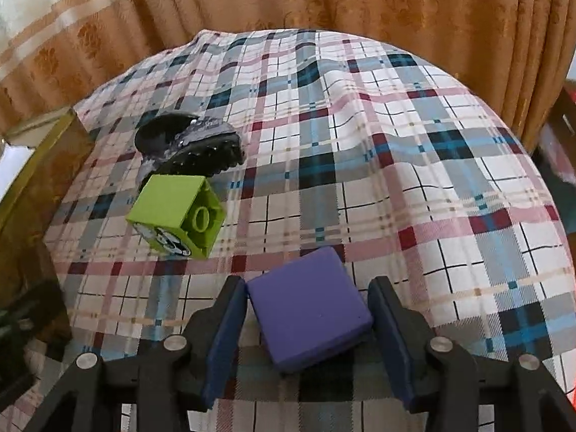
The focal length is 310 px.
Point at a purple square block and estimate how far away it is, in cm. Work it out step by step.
Pixel: (311, 312)
Edge pixels: (262, 331), (356, 288)
Size in pixels = sqrt((356 - 262)^2 + (331 - 288)^2) = 103 px
Physical size: about 3.7 cm
Distance from the camera = focal length * physical size / size in pixels = 310 * 3.7 / 103 = 11.1 cm
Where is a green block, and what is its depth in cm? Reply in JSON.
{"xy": [177, 212], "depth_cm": 13.5}
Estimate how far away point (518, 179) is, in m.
0.134
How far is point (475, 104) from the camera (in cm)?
17.8
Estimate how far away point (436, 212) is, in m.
0.134
